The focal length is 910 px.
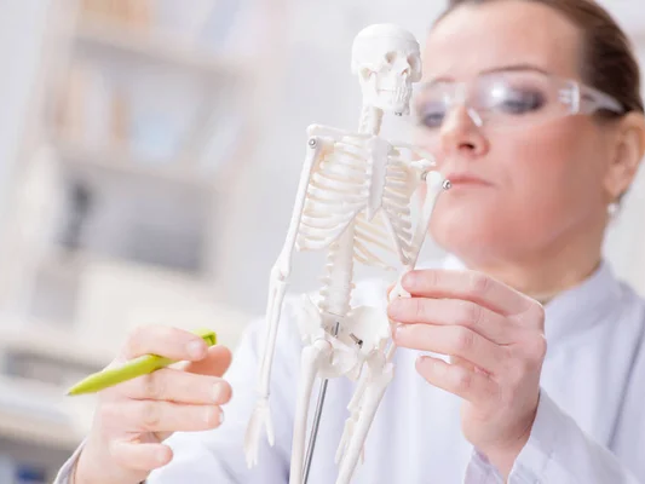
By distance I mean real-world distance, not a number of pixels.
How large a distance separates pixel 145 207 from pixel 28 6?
1.02 meters

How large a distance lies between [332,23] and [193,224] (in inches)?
45.0

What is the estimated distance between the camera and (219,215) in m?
4.01

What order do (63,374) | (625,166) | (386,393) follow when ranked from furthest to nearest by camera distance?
(63,374)
(625,166)
(386,393)

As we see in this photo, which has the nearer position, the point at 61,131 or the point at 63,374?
the point at 63,374

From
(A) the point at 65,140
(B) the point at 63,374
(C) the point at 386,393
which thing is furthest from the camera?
(A) the point at 65,140

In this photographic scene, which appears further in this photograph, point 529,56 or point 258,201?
point 258,201

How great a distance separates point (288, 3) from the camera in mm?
4084

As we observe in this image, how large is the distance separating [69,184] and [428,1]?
174 centimetres

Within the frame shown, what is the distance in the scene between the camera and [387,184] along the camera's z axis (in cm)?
75

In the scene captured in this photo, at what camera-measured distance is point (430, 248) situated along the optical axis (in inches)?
147

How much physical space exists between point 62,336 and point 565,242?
2.11 metres

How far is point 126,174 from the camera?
3.98 metres

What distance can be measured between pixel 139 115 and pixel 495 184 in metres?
2.93

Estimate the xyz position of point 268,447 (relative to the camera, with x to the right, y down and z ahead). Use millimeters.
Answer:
(-68, 256, 1142)

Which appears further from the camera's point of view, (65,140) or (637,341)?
(65,140)

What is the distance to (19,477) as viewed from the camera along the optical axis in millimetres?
2487

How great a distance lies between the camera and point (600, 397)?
123 centimetres

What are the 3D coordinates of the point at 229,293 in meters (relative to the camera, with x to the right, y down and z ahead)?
(-0.41, 0.23, 4.04)

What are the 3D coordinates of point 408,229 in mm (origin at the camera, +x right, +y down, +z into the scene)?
(72, -11, 762)

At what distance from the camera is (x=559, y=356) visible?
1.28m

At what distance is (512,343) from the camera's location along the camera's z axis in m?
0.77

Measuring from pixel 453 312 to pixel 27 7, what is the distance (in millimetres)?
3740
